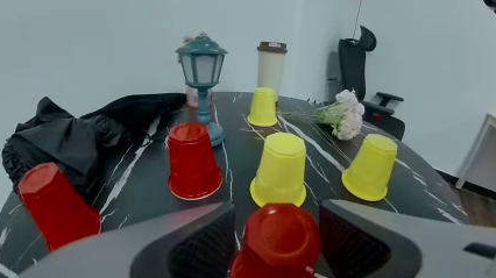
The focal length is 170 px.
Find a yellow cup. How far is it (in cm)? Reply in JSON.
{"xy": [280, 177], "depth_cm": 18.4}
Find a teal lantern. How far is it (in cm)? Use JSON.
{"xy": [202, 57], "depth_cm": 24.3}
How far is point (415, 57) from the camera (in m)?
1.208
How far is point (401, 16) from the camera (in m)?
1.178
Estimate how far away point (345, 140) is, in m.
0.379
